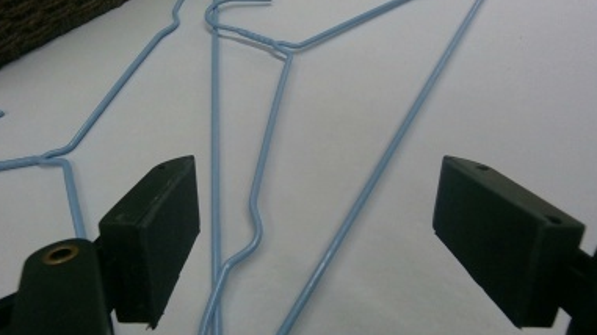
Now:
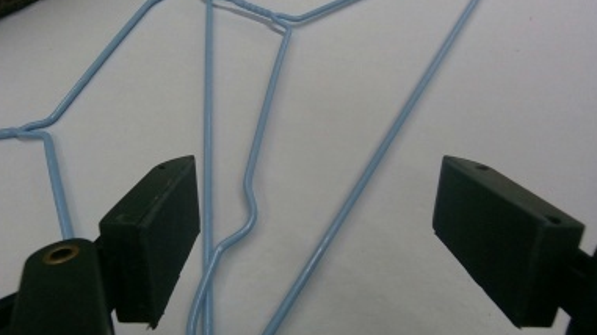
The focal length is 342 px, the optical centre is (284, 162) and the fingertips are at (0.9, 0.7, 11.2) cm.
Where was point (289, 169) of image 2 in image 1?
[293, 188]
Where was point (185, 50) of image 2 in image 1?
[193, 79]
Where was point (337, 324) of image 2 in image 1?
out of view
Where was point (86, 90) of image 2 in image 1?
[102, 118]
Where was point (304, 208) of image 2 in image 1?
[307, 226]
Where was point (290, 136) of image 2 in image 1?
[293, 157]
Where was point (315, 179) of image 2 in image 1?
[317, 197]
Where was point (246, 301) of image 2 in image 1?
[253, 315]
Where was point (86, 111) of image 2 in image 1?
[102, 139]
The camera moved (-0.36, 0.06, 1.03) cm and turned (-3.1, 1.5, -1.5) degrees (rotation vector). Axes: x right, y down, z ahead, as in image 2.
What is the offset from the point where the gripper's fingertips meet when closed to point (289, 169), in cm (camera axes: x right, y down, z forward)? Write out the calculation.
Same point in image 1: (293, 188)
Lens distortion: small
Corrected for the turn = (293, 188) rotated by (3.1, -1.5, 1.5) degrees = (284, 170)
Disparity in x = 284 − 289 = -5 px, too small to triangulate
Estimated depth ≈ 18.9 cm
Right of the camera = (x − centre x) × depth / focal length = (289 − 284) × 18.9 / 342 = 0.3 cm
Down from the camera = (y − centre y) × depth / focal length = (169 − 162) × 18.9 / 342 = 0.4 cm
Offset = (right, down, depth) − fingertips = (0.3, 0.4, 18.9) − (0.9, 0.7, 11.2) = (-0.6, -0.3, 7.7) cm
Between the fingers? no
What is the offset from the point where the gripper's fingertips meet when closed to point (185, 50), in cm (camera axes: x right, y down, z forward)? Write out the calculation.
Same point in image 1: (193, 79)
Lens distortion: small
Corrected for the turn = (193, 79) rotated by (3.1, -1.5, 1.5) degrees = (184, 56)
Disparity in y = 56 − 50 = 6 px, too small to triangulate
Estimated depth ≈ 24.4 cm
Right of the camera = (x − centre x) × depth / focal length = (185 − 284) × 24.4 / 342 = -7.1 cm
Down from the camera = (y − centre y) × depth / focal length = (50 − 162) × 24.4 / 342 = -8.0 cm
Offset = (right, down, depth) − fingertips = (-7.1, -8.0, 24.4) − (0.9, 0.7, 11.2) = (-8.0, -8.7, 13.2) cm
Between the fingers? no
